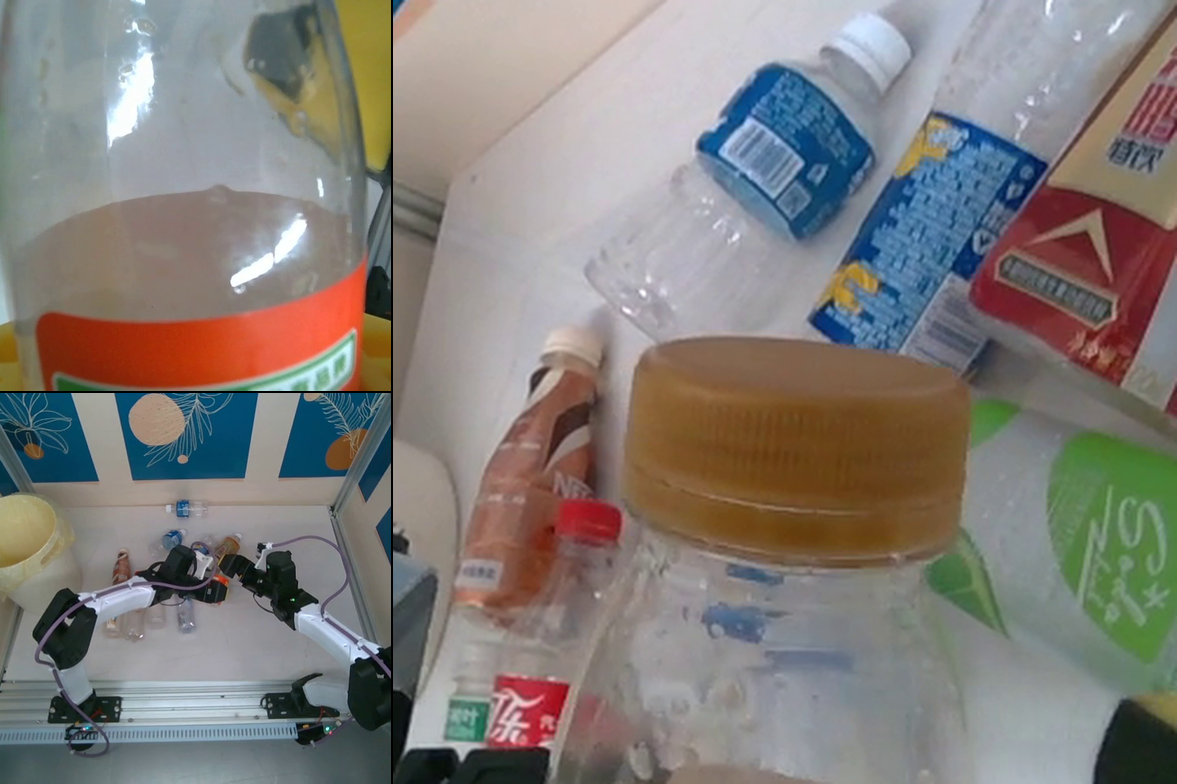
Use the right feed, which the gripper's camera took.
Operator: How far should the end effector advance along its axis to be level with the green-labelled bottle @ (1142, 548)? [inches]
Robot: 3.7 inches
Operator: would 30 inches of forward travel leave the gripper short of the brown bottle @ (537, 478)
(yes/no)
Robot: no
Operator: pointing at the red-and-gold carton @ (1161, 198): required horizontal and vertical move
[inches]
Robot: right: 4.3 inches, up: 0.8 inches
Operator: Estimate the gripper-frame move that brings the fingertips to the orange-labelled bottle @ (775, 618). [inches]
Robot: right: 0.4 inches, up: 0.1 inches, forward: 0.6 inches
